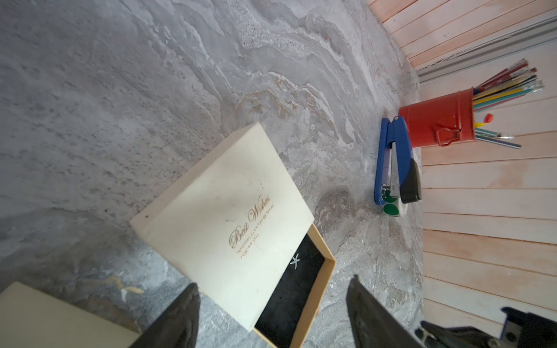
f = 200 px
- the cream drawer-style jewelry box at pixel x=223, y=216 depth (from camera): 0.114 m
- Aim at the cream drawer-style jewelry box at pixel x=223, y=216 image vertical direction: up
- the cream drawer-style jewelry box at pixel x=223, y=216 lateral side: left
